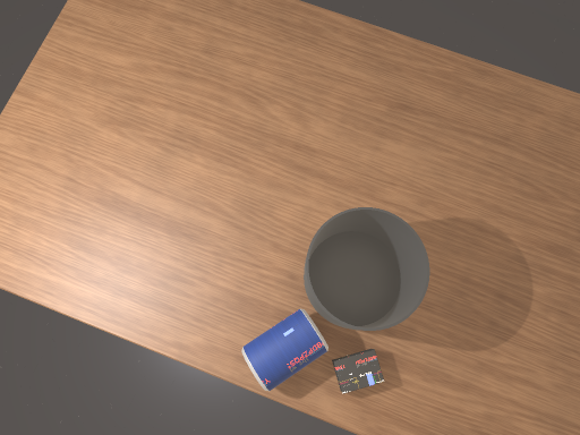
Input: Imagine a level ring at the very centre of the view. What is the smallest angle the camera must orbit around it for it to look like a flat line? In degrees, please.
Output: Around 76°
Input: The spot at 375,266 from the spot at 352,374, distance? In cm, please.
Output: Around 17.2 centimeters
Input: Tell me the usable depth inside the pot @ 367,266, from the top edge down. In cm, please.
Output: Around 13.2 centimeters
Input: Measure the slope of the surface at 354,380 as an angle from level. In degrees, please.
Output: Around 0°
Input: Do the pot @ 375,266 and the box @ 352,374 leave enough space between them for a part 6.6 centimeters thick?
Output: No
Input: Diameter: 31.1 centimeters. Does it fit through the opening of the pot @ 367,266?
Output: No
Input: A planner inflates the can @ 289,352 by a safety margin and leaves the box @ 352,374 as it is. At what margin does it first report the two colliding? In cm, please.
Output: Around 1.8 centimeters
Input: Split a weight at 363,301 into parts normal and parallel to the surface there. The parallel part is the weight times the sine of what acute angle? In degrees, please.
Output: Around 0°
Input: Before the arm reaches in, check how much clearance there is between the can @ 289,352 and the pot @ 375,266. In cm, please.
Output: Around 1.5 centimeters
